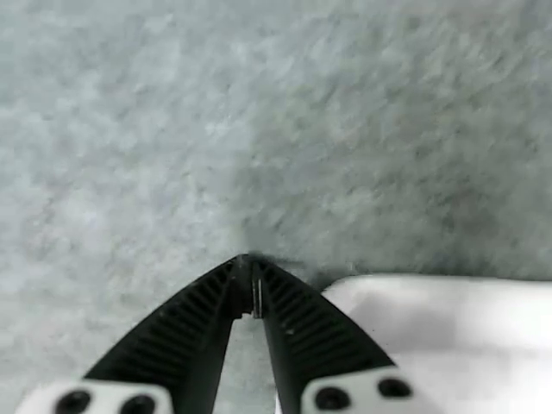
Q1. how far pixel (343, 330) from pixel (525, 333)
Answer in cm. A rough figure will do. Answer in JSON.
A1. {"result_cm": 8}

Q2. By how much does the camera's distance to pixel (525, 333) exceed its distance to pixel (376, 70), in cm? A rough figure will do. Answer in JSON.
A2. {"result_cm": 2}

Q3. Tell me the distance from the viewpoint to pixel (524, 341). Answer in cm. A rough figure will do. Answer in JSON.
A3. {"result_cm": 13}

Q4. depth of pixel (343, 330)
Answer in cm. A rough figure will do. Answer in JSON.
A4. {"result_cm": 9}

